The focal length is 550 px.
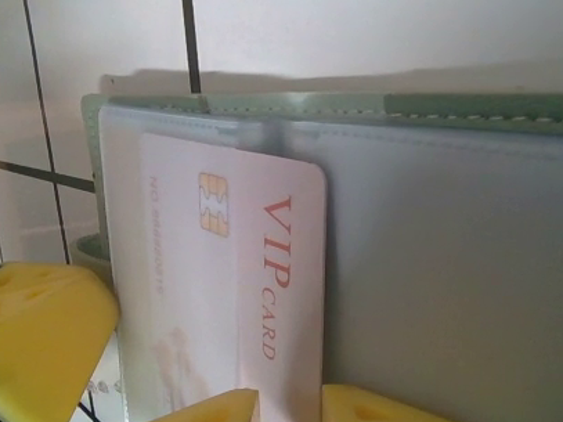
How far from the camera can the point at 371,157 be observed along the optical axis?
77 millimetres

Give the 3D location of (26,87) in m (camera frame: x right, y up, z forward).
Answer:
(-0.094, 0.045, 0.200)

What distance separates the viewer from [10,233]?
0.26 m

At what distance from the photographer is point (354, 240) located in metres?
0.08

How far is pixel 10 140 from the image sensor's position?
230 mm

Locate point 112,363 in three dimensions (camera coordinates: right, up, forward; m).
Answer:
(-0.059, -0.053, 0.191)

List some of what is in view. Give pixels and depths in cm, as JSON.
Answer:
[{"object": "VIP card", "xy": [233, 277], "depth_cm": 10.1}]

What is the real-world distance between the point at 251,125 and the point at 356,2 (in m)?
0.03

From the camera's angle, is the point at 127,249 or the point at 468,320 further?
the point at 127,249

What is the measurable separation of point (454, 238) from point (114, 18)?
109 mm

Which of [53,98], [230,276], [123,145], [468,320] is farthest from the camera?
[53,98]

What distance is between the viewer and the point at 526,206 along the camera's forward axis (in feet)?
0.21

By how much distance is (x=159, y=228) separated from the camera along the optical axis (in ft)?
0.39

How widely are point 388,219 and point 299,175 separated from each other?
1.6 centimetres

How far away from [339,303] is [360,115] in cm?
3.0

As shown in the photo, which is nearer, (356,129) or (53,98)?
(356,129)

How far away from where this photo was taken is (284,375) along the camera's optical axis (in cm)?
9.5

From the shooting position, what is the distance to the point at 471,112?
2.81 inches
